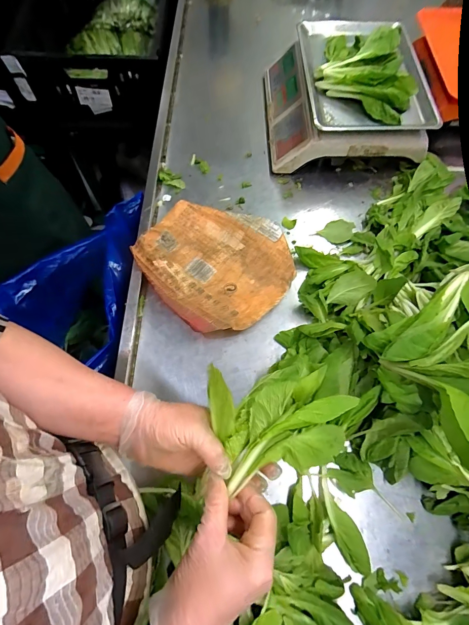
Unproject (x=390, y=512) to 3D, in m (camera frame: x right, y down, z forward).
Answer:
(0.224, 0.287, 0.458)

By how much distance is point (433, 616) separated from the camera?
0.393 m

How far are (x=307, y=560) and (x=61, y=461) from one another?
0.359m

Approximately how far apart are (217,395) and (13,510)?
7.34 inches

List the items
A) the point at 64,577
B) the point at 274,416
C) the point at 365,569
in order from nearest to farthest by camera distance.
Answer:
the point at 64,577 < the point at 274,416 < the point at 365,569

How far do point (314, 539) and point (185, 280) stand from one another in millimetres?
436

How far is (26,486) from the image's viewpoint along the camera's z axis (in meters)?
0.211

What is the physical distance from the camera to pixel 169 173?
679 mm

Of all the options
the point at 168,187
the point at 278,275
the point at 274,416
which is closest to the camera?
the point at 274,416

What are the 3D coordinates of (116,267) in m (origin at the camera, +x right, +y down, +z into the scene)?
(-0.237, -0.090, 0.641)

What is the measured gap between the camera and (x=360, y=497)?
467 mm

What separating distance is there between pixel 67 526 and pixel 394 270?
1.821ft

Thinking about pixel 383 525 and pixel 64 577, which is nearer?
pixel 64 577

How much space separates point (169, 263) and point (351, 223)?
0.364 metres

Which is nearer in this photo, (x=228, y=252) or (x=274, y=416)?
(x=274, y=416)

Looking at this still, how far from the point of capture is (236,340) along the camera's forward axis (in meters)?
0.554

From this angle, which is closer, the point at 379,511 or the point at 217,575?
the point at 217,575

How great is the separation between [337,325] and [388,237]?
0.702 feet

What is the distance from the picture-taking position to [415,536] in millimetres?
444

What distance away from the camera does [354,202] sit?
65.8cm

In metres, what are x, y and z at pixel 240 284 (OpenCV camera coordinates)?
(0.011, -0.051, 0.589)

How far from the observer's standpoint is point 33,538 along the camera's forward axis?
199 mm

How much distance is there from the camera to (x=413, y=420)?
414 millimetres
